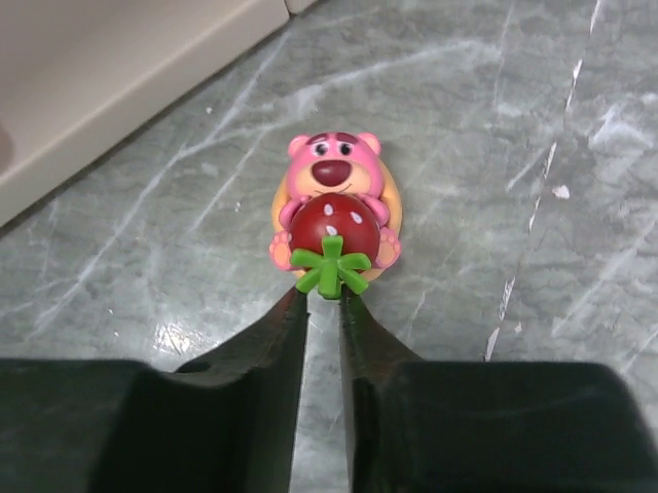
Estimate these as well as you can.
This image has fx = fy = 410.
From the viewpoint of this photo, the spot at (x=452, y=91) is 18 centimetres away.
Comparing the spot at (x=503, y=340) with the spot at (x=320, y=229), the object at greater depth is the spot at (x=503, y=340).
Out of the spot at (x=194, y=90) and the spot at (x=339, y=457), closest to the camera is the spot at (x=339, y=457).
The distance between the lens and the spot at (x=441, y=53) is 19 centimetres.
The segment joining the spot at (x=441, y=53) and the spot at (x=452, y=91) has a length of 2 centimetres.
